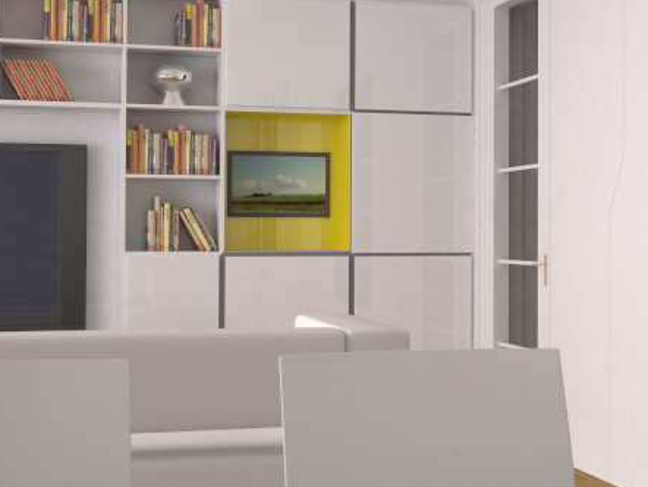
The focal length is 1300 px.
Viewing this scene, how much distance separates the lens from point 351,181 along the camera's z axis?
7.55 meters

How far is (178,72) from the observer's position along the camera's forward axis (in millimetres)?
7363

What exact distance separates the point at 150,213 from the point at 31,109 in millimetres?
874

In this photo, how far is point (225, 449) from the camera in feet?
12.0

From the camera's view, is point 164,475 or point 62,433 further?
point 164,475

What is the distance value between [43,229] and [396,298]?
79.4 inches

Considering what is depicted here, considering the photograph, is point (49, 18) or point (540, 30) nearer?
point (540, 30)

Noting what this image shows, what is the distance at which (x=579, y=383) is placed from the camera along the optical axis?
20.1 ft

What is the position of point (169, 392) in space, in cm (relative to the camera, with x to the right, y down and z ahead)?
(-41, 39, 352)

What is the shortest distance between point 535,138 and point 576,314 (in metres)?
1.74

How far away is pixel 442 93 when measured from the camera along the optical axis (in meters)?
7.64

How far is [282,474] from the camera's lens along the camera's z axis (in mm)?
3594

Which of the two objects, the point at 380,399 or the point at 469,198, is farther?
the point at 469,198

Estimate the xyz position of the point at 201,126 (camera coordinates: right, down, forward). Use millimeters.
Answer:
(-704, -679, 7653)

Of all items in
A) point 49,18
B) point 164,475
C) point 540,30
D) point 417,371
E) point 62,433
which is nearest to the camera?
point 62,433

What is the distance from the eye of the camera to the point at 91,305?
7.54 metres

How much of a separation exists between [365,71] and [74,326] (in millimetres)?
2186

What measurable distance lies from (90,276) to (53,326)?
0.34 m

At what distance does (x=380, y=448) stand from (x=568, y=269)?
14.2 feet

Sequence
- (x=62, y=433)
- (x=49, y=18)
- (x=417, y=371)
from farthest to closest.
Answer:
1. (x=49, y=18)
2. (x=417, y=371)
3. (x=62, y=433)

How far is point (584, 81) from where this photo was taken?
606 centimetres

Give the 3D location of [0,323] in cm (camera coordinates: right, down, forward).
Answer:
(-176, 43, 736)

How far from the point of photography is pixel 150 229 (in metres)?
7.35
